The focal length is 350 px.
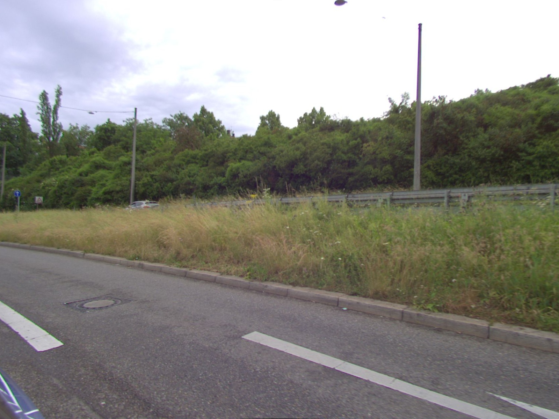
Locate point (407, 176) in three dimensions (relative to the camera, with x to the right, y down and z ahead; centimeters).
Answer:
(844, -210, 2305)

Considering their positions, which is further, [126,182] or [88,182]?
[88,182]

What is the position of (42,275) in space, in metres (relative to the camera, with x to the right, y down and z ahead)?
(-5.49, 1.49, 8.07)

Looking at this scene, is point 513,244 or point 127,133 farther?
point 127,133

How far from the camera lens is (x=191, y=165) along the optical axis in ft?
127

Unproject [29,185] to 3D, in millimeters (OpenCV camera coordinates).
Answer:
(-42051, -3961, 58706)

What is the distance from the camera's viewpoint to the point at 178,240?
9271mm

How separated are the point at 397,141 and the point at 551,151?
329 inches

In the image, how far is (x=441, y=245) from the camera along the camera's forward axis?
5716 millimetres

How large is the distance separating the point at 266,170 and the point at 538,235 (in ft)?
89.1

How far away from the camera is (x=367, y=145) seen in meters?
23.8

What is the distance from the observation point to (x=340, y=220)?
8076 mm

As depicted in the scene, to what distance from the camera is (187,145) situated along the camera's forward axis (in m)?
43.9

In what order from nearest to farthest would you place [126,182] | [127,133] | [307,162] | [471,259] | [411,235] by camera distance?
[471,259]
[411,235]
[307,162]
[126,182]
[127,133]

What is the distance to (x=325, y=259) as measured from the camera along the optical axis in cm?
603

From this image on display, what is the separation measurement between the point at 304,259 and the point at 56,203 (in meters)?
53.0

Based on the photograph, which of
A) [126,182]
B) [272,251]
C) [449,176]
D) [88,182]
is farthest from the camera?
[88,182]

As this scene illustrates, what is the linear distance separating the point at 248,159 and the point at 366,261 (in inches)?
1172

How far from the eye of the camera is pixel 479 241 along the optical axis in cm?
553

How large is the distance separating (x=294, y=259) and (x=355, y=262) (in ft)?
3.93

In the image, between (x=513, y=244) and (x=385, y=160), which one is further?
(x=385, y=160)

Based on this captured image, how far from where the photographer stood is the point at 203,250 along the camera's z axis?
8779 mm

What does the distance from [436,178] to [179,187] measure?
24.7 metres
